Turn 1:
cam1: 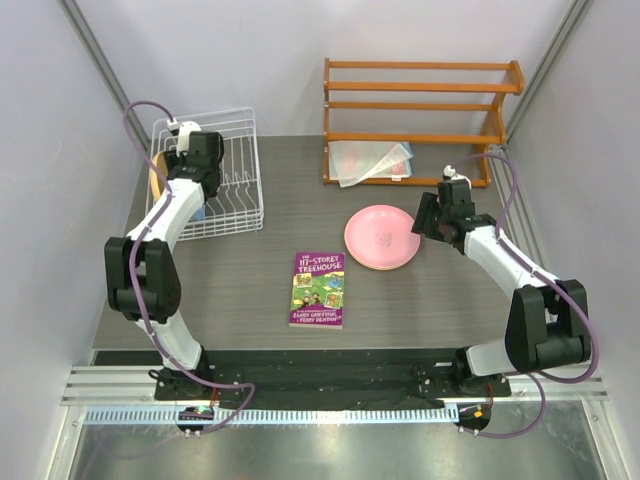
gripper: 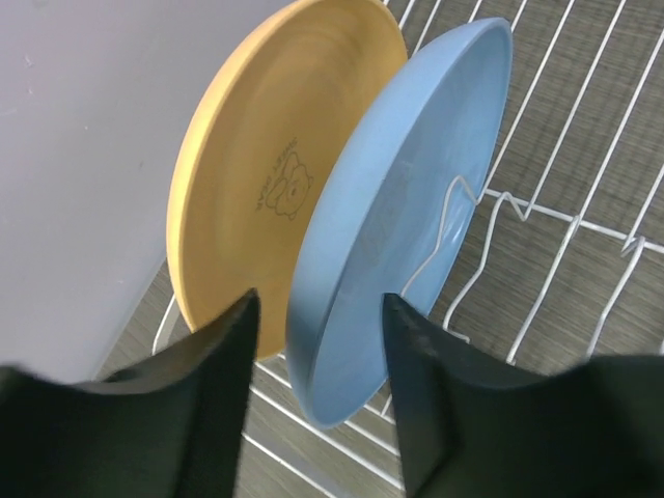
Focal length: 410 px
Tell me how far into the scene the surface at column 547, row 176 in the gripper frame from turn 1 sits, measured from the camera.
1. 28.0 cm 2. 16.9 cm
1
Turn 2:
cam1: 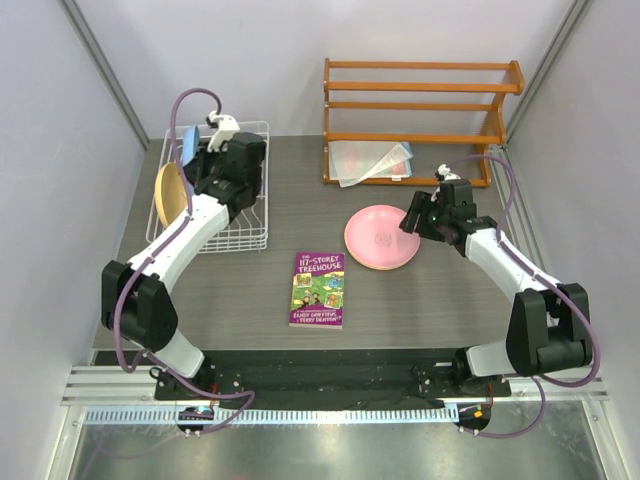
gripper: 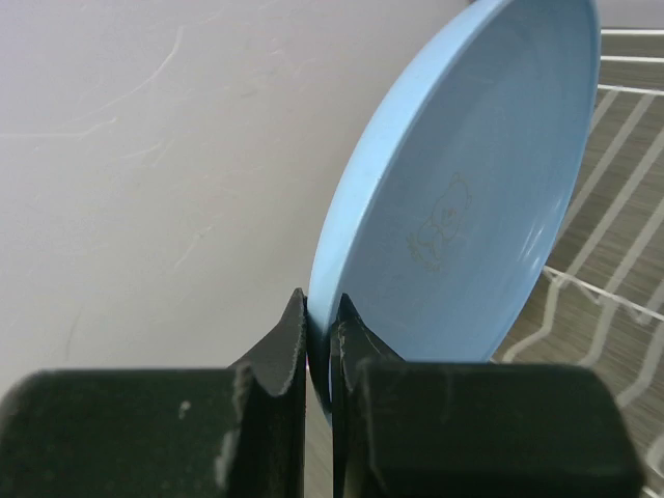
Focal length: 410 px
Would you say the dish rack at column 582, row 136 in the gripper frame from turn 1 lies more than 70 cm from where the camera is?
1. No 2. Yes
1
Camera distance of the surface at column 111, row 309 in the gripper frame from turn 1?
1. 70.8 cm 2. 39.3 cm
2
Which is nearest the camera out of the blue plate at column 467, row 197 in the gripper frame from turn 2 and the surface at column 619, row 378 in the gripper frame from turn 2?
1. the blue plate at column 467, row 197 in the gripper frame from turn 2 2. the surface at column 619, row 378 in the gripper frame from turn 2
1
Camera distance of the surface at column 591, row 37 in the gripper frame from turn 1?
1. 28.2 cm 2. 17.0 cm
1
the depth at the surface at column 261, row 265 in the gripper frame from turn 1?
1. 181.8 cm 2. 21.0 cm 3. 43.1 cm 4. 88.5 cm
2
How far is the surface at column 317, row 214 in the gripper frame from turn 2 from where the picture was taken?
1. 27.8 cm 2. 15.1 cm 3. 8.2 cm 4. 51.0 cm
4
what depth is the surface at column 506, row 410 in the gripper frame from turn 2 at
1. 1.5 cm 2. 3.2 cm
2
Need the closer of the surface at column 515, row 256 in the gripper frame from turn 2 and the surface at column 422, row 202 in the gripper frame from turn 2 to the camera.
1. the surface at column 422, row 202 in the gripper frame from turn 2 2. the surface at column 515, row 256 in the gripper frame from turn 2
1
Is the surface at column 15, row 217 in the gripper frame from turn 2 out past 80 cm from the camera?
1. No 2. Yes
1
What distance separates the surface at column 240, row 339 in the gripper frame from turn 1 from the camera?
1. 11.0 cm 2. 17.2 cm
1
